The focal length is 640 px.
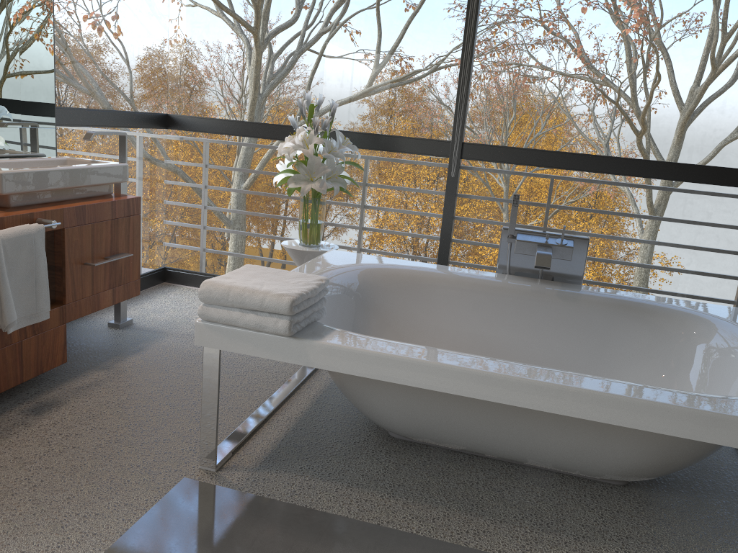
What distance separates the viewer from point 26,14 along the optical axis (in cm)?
279

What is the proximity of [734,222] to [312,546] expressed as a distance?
4249 millimetres

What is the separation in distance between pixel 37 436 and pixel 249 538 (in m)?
0.92

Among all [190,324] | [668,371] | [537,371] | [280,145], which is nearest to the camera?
[537,371]

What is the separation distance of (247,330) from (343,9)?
1435cm

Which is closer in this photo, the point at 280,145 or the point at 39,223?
the point at 39,223

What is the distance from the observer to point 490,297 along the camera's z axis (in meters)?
2.86

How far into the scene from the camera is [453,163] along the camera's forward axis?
3.54 metres

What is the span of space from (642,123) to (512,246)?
40.6 ft

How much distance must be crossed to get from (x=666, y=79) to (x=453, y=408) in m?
3.83

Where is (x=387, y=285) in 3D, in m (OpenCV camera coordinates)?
(0.08, 0.07, 2.91)

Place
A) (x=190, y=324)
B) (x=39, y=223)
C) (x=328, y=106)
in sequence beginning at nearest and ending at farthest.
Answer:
1. (x=39, y=223)
2. (x=190, y=324)
3. (x=328, y=106)

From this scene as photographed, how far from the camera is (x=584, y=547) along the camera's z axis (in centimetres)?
185

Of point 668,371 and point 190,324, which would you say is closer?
point 668,371

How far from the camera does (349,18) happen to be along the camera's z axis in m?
14.9

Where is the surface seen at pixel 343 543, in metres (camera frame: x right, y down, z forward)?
(-0.07, 0.76, 1.77)

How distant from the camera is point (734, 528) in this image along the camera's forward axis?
202 centimetres

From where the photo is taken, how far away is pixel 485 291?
2.87m

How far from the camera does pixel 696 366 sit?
99.0 inches

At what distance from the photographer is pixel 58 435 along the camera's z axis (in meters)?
2.20

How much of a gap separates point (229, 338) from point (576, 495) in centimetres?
125

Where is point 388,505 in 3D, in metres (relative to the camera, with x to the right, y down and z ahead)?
(0.06, 0.73, 1.97)

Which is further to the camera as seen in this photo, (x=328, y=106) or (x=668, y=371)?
(x=328, y=106)
